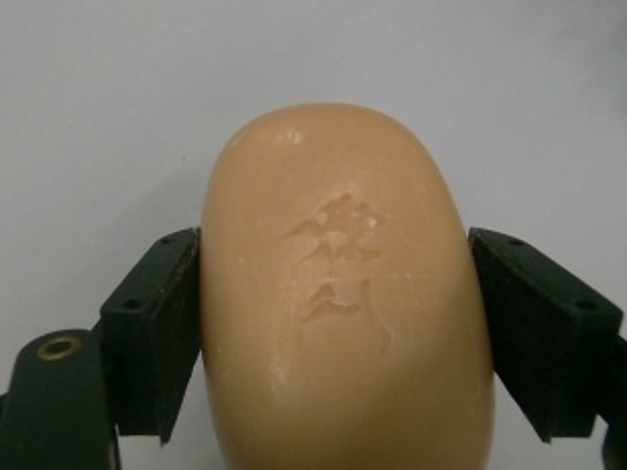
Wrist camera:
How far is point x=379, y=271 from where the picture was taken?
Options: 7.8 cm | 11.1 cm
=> 7.8 cm
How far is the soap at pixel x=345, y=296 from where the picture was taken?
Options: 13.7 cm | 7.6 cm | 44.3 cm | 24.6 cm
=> 7.6 cm
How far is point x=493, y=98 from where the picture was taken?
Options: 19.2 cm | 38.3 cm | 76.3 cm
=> 19.2 cm
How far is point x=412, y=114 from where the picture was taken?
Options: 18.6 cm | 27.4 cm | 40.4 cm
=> 18.6 cm
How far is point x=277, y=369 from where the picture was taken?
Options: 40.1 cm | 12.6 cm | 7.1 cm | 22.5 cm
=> 7.1 cm
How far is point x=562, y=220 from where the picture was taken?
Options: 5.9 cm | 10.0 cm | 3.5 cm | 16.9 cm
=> 16.9 cm
